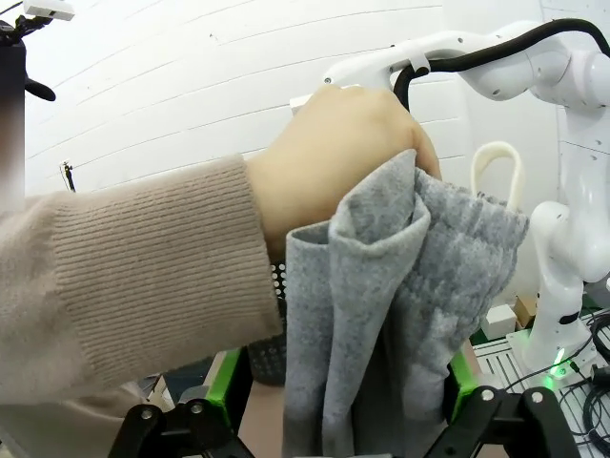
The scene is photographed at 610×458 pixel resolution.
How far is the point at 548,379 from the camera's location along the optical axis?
0.61 meters

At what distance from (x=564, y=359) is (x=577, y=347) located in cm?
4.3

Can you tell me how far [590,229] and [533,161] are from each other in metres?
1.39

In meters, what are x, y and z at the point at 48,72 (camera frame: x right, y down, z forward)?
(-1.720, -1.084, 1.673)

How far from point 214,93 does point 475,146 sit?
140.3 centimetres

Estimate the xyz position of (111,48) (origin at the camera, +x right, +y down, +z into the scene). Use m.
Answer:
(-1.143, -1.102, 1.622)

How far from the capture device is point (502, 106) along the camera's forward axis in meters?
1.51

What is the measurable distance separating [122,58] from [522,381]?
7.632ft

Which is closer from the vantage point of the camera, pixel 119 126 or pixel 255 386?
pixel 255 386

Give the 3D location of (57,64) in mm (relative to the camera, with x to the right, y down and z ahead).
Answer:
(-1620, -1110, 1655)

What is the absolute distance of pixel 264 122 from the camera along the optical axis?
5.639 ft

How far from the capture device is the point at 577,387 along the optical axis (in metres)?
0.56

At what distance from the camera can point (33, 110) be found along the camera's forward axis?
5.833ft

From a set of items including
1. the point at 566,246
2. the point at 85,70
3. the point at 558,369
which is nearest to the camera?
the point at 566,246

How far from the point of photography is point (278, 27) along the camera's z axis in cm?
156.7

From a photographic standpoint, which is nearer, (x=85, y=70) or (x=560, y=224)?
(x=560, y=224)

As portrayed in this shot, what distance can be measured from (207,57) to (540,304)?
1.82 metres

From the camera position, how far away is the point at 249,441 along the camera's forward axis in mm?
539

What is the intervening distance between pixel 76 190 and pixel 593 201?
2531 millimetres

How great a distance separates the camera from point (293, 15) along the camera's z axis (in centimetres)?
154.1

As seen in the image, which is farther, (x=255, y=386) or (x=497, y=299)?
(x=497, y=299)

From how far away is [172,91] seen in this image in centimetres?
170.1

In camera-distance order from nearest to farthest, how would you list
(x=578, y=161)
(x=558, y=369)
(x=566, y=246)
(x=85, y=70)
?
(x=578, y=161) → (x=566, y=246) → (x=558, y=369) → (x=85, y=70)
